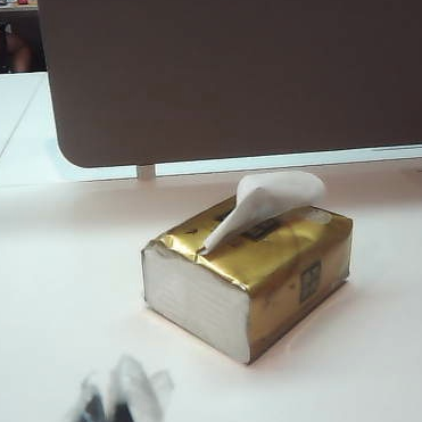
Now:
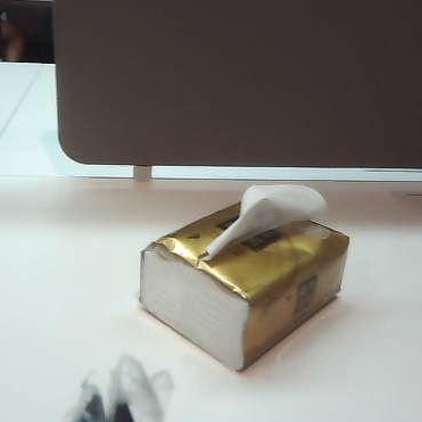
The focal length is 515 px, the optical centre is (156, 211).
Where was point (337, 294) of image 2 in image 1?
[346, 278]
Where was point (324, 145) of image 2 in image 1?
[327, 128]
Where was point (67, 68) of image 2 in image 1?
[58, 75]
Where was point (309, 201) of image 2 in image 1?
[308, 187]
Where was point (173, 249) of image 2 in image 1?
[171, 246]
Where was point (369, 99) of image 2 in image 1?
[368, 78]
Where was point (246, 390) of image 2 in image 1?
[254, 382]
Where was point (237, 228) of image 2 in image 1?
[233, 219]
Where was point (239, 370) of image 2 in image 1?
[247, 363]
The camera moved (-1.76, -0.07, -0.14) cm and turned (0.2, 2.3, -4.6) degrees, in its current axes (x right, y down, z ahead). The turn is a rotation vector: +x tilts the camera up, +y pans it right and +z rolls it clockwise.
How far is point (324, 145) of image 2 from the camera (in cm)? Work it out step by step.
Same point in image 1: (327, 128)
Lens distortion: small
Without the rotation = (327, 128) rotated by (-0.2, -2.3, 4.6) degrees = (310, 144)
Parallax in x = 310 - 324 = -14 px
Pixels from centre = 310 - 156 = 154 px
Depth = (focal length · move right - pixels from centre · move ahead) / parallax = (515 · (-1.76) - 154 · (-0.14)) / (-14) = (-906.4 - (-21.56)) / (-14) = -884.84 / (-14) = 63.2 cm
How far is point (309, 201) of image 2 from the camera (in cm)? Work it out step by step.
Same point in image 1: (308, 187)
Lens distortion: small
Without the rotation = (308, 187) rotated by (-0.2, -2.3, 4.6) degrees = (287, 200)
Parallax in x = 287 - 309 = -22 px
Pixels from centre = 287 - 156 = 131 px
Depth = (focal length · move right - pixels from centre · move ahead) / parallax = (515 · (-1.76) - 131 · (-0.14)) / (-22) = (-906.4 - (-18.34)) / (-22) = -888.06 / (-22) = 40.4 cm
